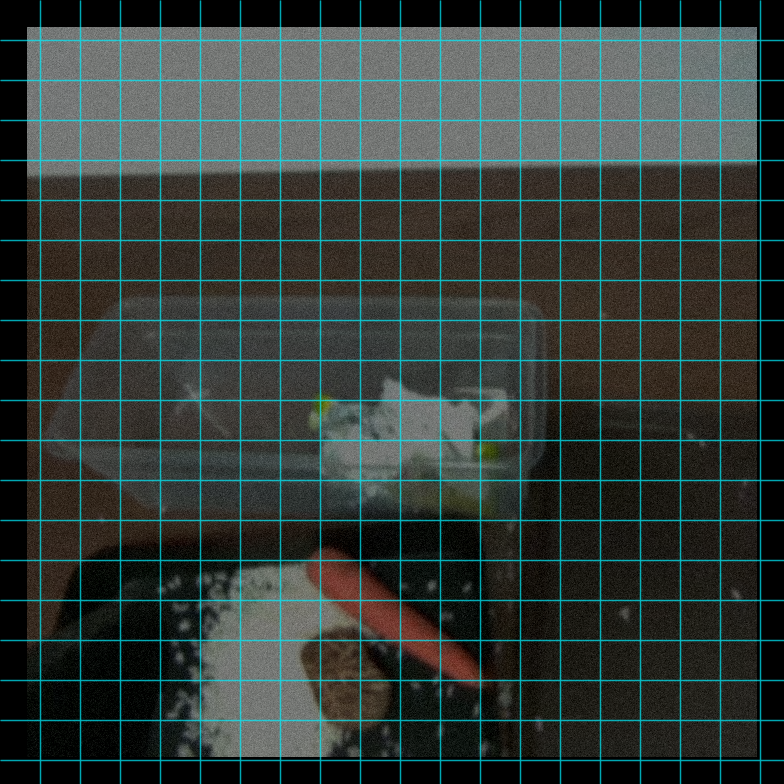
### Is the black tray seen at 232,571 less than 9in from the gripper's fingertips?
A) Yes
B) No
B) No

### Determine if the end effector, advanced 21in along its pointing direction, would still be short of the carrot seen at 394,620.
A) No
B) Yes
A) No

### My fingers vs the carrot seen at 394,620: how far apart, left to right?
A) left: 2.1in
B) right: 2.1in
A) left: 2.1in

